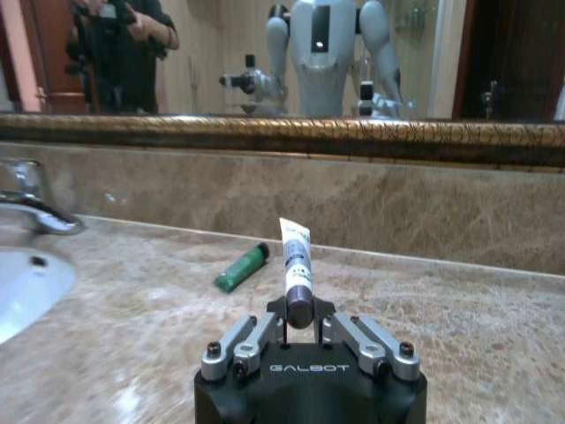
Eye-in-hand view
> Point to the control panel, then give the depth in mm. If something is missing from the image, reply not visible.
not visible
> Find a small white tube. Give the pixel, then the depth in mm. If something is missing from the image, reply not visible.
<294, 253>, 249 mm
